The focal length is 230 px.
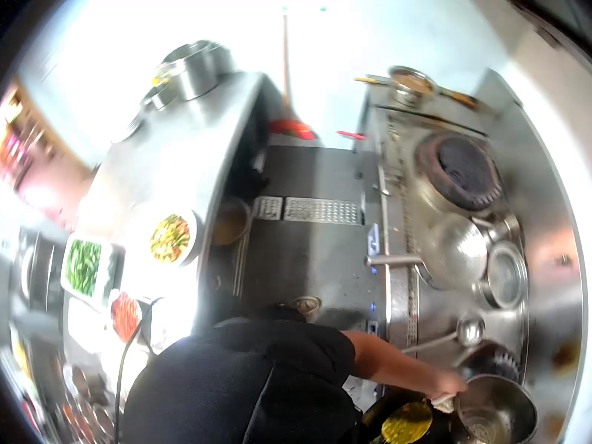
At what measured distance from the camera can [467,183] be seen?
35.63 inches

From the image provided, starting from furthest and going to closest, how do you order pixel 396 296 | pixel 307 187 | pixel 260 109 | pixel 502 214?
pixel 307 187
pixel 260 109
pixel 502 214
pixel 396 296

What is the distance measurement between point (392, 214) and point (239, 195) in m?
1.005

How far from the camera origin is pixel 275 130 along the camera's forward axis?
1.533 m

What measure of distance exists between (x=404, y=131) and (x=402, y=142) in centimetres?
10.2

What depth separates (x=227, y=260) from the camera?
121.9 centimetres

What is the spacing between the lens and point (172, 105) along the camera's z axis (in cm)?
117.0

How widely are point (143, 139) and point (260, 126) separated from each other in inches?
31.11

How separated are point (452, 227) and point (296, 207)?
3.850 ft

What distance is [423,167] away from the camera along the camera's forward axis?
83.5 centimetres

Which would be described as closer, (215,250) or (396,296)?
(396,296)

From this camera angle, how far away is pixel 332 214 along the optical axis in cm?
169.9

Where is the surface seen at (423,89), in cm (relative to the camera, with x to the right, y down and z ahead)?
(70.0, -78.7, 100.0)

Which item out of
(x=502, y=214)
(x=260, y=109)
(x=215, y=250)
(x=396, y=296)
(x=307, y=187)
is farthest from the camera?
(x=307, y=187)

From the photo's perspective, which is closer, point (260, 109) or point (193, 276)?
point (193, 276)

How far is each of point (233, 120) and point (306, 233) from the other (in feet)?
3.043

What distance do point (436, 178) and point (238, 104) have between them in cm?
122.4

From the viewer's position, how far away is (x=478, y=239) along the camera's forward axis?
2.214ft

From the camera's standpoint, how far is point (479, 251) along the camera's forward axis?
0.676m

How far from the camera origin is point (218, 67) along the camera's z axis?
3.694ft

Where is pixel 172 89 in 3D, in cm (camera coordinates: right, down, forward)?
(-76.4, -80.1, 105.3)

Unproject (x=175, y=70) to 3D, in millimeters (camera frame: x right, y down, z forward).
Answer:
(-709, -863, 947)

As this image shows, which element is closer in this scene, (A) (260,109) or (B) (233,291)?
(B) (233,291)
